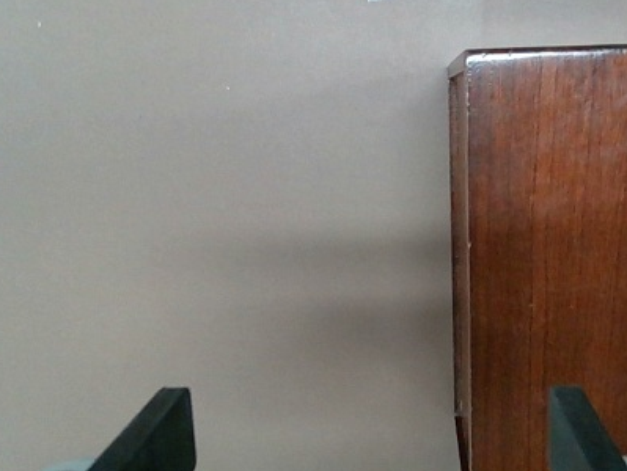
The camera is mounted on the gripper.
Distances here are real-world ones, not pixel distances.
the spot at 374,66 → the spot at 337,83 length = 3.8 centimetres
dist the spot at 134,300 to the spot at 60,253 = 8.6 centimetres
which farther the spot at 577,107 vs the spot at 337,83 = The spot at 337,83
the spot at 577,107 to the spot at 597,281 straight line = 10.4 centimetres
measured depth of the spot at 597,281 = 34.5 centimetres
